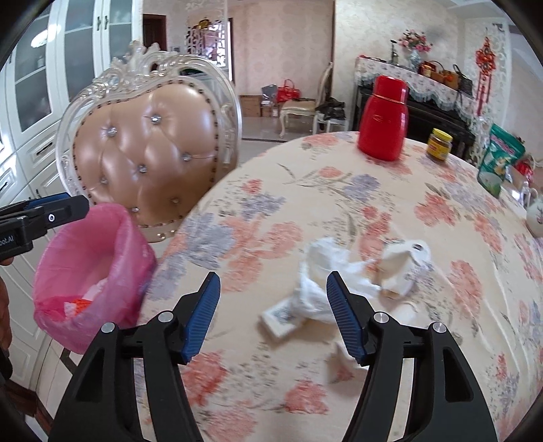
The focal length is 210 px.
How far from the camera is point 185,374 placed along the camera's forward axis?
15.3cm

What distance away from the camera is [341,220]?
1.048 feet

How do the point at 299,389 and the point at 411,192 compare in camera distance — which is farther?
the point at 411,192

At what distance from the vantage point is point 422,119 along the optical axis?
1604 mm

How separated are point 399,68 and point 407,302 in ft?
7.888

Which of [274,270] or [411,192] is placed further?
[411,192]

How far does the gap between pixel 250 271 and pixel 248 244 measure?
44mm

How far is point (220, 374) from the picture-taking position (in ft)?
0.519

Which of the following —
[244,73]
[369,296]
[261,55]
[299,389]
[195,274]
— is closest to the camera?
[299,389]

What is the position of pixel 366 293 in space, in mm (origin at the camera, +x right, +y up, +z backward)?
(94, -70, -189)

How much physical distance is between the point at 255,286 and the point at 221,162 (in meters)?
0.389

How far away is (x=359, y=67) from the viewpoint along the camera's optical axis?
156.2 cm

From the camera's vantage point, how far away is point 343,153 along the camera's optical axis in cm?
51.1

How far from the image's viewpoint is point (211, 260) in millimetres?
261

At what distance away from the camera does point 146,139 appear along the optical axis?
40.2 cm

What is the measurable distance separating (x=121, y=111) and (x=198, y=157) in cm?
24.9

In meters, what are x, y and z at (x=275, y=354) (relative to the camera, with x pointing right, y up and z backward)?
(0.003, -0.126, -0.177)
